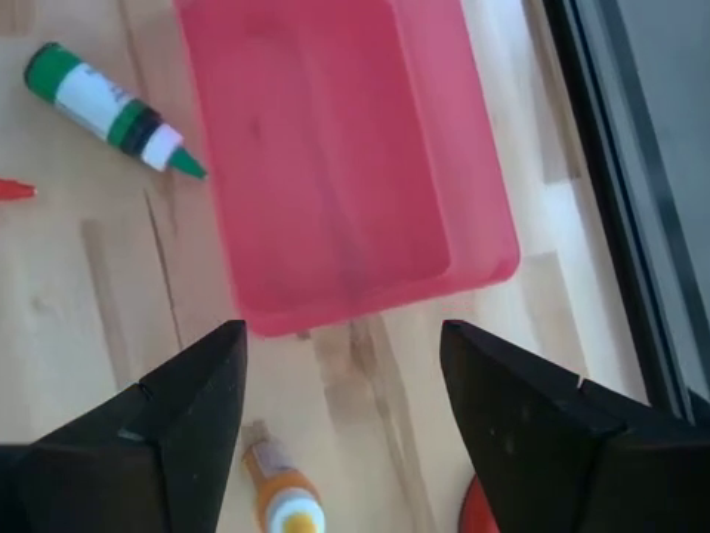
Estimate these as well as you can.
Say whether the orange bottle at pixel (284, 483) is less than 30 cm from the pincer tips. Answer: Yes
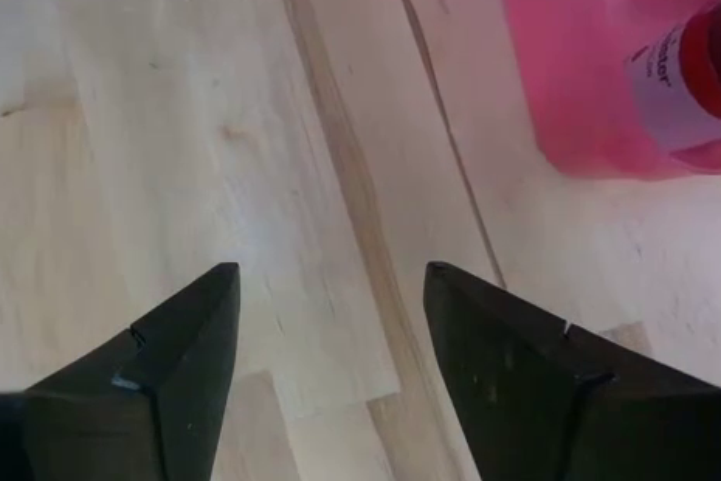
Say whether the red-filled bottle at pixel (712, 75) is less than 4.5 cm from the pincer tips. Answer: No
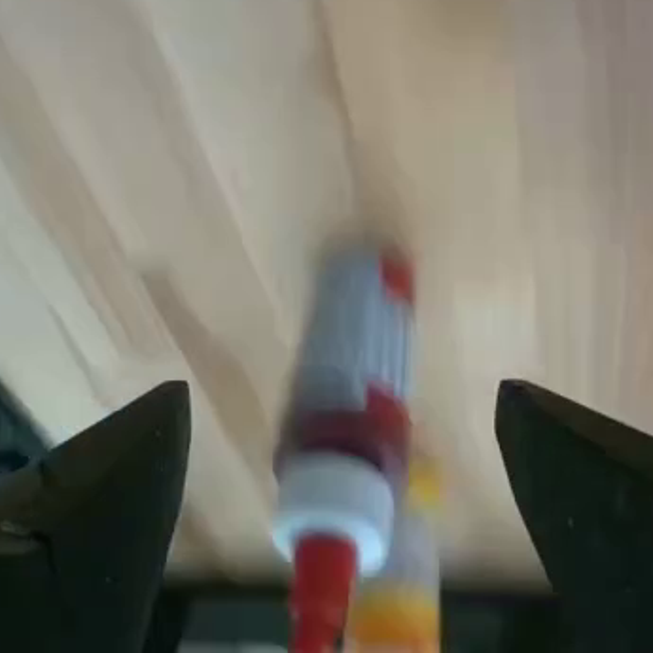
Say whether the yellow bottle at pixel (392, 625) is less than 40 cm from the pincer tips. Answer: Yes
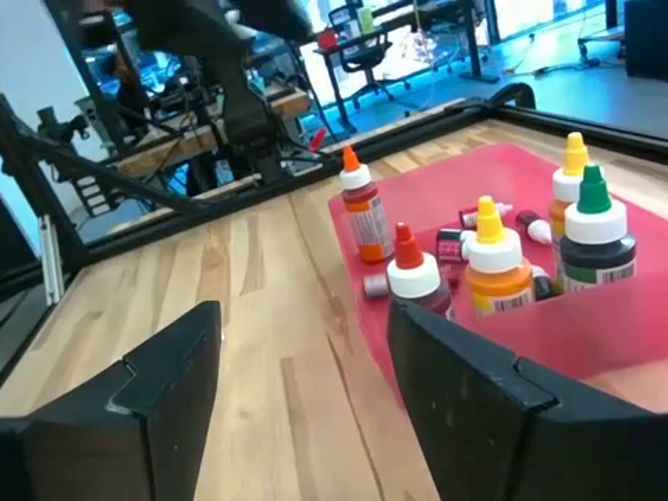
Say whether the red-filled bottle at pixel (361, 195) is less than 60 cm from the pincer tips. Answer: Yes
